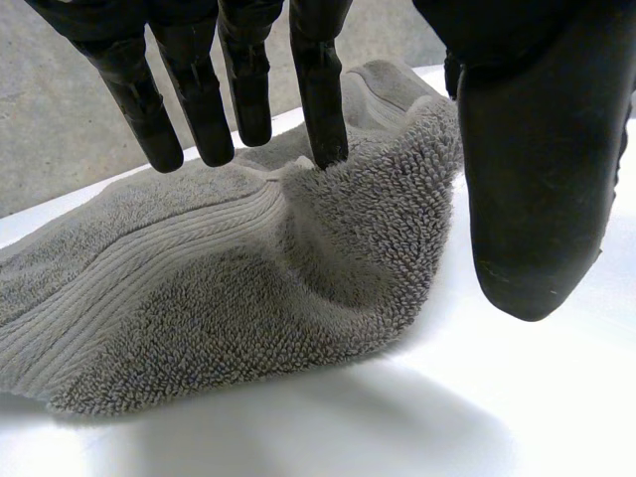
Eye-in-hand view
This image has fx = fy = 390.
Which sits in front relative to the camera, point 18,146 or point 390,56?
A: point 390,56
B: point 18,146
Answer: B: point 18,146
Which sits in front relative to the camera, point 281,44 or point 45,205?
A: point 45,205
B: point 281,44
Answer: A: point 45,205
how far between point 281,44 and point 43,222
A: 0.52m
B: 0.30m
C: 0.18m
Answer: A: 0.52m
i need the depth for point 43,222
A: 0.78m
B: 0.32m
C: 0.20m
D: 0.50m
Answer: D: 0.50m
Range to point 27,134?
A: 1.11m
B: 0.26m
C: 2.29m
D: 0.54m
Answer: D: 0.54m
